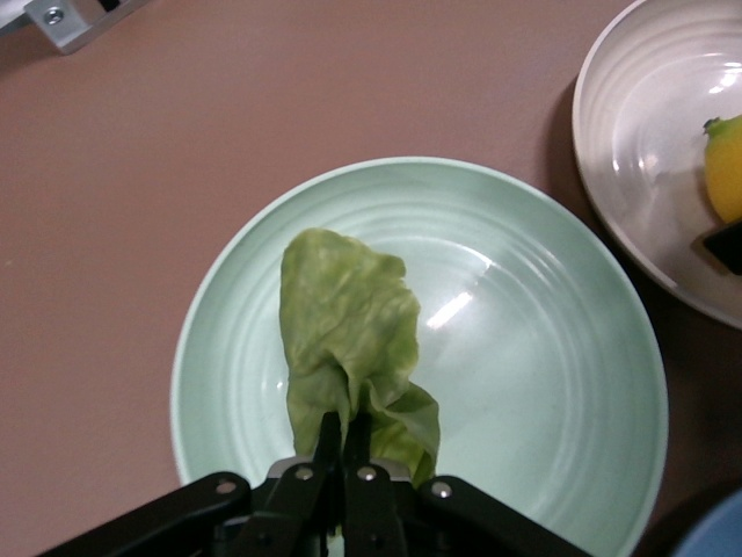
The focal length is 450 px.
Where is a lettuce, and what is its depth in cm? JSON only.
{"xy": [349, 308], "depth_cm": 16.4}
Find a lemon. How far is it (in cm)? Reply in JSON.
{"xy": [725, 132], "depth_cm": 20.1}
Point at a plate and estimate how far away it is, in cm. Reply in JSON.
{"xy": [539, 364], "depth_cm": 19.7}
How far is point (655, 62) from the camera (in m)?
0.245
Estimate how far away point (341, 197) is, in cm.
20.9
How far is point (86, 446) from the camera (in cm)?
20.2
